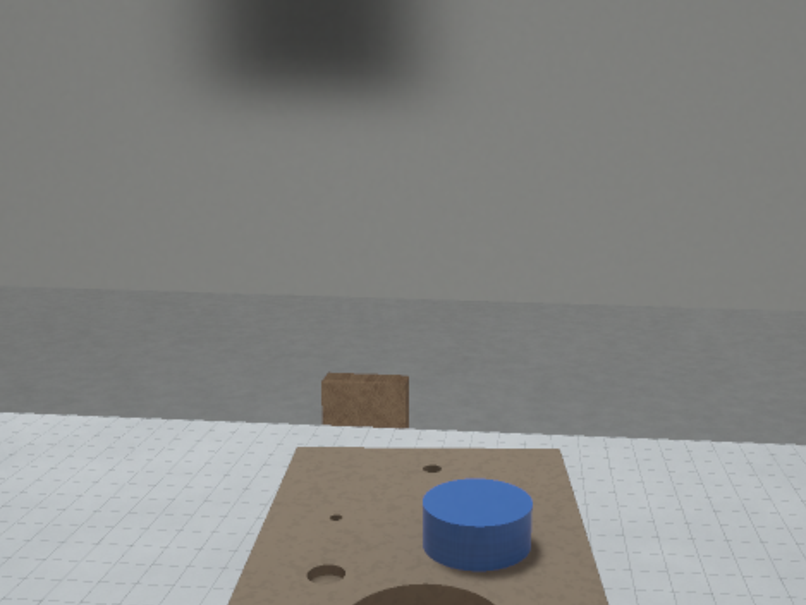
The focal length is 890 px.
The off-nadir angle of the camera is 77°.
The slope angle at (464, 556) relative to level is 90°.
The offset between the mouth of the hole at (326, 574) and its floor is 4mm.
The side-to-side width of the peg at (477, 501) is 37mm.
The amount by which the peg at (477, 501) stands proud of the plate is 16mm.
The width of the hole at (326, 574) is 12mm.
